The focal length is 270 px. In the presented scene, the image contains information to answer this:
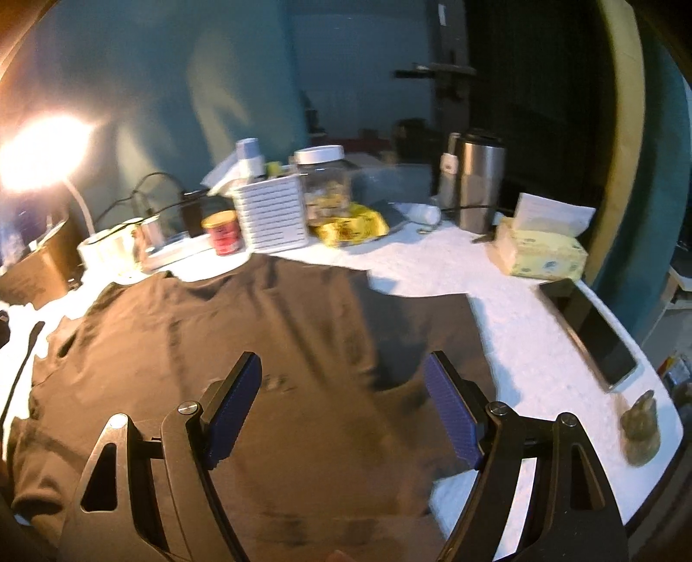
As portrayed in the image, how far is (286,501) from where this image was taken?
0.13 m

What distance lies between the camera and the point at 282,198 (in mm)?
355

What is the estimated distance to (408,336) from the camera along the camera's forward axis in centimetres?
23.6

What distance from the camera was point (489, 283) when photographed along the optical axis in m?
0.29

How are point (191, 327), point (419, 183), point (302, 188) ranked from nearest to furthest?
1. point (191, 327)
2. point (302, 188)
3. point (419, 183)

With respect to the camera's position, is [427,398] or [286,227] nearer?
[427,398]

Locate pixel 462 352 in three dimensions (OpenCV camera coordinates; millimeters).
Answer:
(107, 63, 217)

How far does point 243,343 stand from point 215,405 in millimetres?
185

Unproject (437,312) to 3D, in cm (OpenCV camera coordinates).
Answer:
(9.7, 3.2, 26.2)

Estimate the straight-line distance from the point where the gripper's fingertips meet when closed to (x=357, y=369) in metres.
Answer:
0.09

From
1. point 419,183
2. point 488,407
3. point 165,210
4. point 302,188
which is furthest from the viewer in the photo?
point 419,183

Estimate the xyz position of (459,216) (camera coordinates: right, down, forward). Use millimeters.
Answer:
(194, -108, 404)

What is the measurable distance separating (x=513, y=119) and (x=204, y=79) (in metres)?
0.55

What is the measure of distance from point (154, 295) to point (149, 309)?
0.03m

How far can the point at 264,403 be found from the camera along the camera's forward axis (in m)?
0.19

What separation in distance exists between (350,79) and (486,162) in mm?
306

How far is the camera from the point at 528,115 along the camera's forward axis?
35.1 cm

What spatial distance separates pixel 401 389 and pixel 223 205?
40.5 centimetres

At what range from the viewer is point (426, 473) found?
5.17 inches

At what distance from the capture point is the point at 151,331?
0.26 metres

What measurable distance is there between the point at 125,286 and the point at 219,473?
1.216 ft

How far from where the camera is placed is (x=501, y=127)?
0.39 meters

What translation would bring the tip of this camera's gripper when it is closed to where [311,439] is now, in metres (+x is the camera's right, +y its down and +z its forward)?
(-0.024, 0.076, 0.038)

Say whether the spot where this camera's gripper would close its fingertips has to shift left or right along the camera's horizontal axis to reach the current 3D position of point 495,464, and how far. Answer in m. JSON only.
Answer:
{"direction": "right", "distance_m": 0.036}

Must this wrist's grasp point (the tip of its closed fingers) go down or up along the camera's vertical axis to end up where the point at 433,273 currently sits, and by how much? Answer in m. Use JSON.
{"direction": "up", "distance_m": 0.046}

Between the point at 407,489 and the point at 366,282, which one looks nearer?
the point at 407,489

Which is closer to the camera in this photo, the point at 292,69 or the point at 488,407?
the point at 488,407
